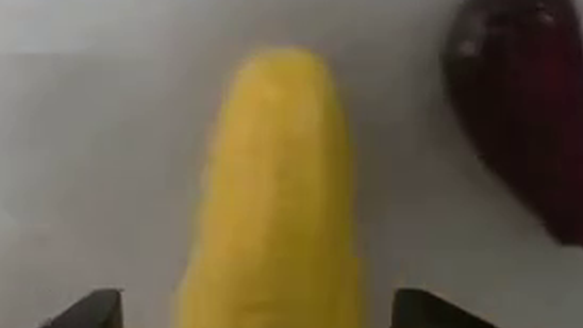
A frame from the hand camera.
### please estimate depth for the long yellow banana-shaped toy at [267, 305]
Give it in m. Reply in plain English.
The long yellow banana-shaped toy at [267, 305] is at a depth of 0.12 metres.

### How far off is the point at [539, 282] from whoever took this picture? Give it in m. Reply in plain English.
The camera is separated from the point at [539, 282] by 0.16 metres.

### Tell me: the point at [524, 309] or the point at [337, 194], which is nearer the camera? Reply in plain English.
Depth-wise, of the point at [524, 309] and the point at [337, 194], the nearer is the point at [337, 194].

